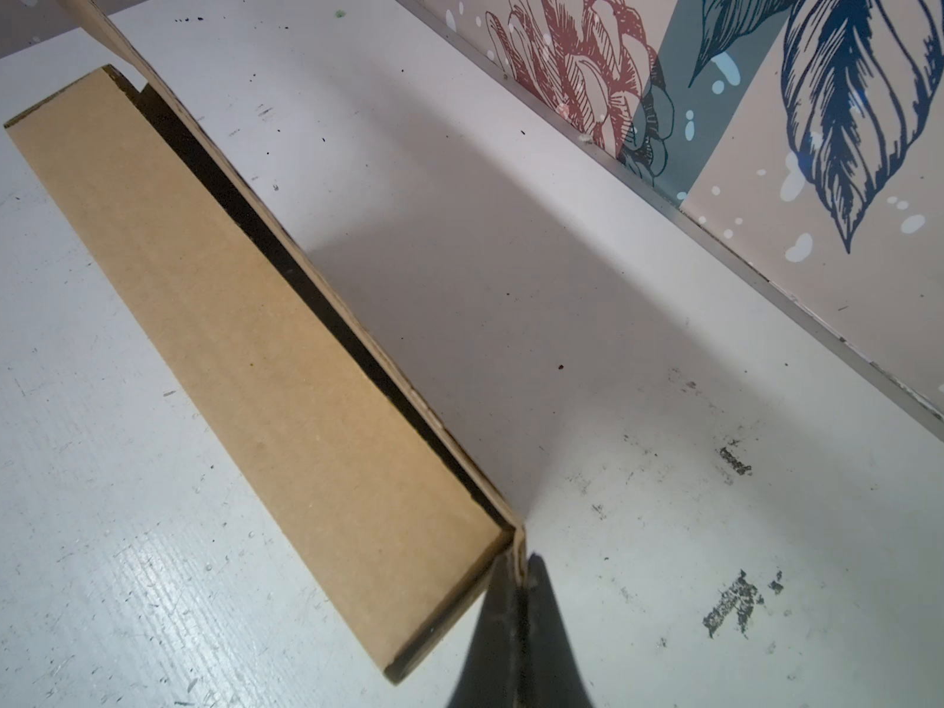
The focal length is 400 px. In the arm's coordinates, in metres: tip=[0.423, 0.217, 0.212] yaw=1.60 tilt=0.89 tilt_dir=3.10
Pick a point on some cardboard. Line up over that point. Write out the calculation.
Cardboard: at (295, 337)
Going straight down, the gripper lands at: (490, 551)
Gap right in the picture ≈ -0.077 m
Gap up in the picture ≈ 0.069 m
Picture right, in the arm's axes = (cos(yaw), sin(yaw)) = (cos(1.60), sin(1.60)) = (-0.029, 1.000)
Picture up, in the arm's axes = (-sin(yaw), cos(yaw)) = (-1.000, -0.029)
Move = gap right × picture right + gap up × picture up = -0.077 × (-0.029, 1.000) + 0.069 × (-1.000, -0.029) = (-0.067, -0.079) m
New position = tip + move = (0.423, 0.217) + (-0.067, -0.079) = (0.356, 0.138) m
Distance to move = √((-0.067)² + (-0.079)²) = 0.104 m
Lined up already (within 0.02 m)? 0.104 ≥ 0.02, so no
